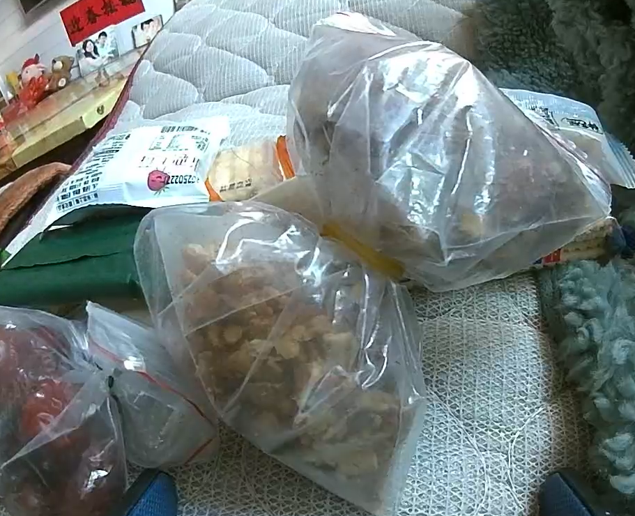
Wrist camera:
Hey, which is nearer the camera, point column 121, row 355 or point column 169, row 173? point column 121, row 355
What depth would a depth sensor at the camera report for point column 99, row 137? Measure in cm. 40.2 centimetres
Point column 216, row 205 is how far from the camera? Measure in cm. 9.3 centimetres
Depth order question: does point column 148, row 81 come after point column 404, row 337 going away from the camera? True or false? true
